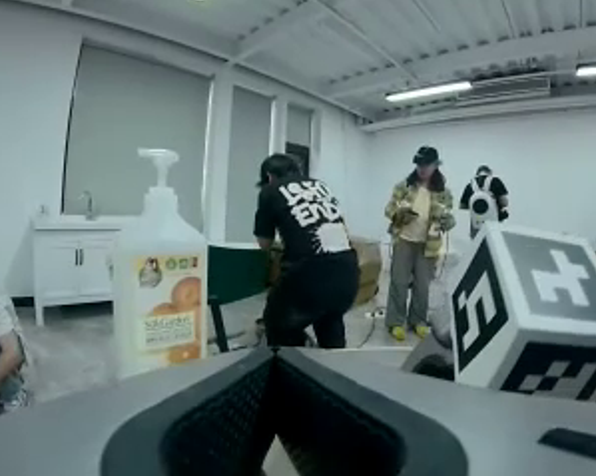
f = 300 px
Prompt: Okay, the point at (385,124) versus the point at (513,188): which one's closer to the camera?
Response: point at (513,188)

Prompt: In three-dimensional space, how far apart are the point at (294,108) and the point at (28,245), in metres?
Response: 3.77

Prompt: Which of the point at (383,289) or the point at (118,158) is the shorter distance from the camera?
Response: point at (118,158)

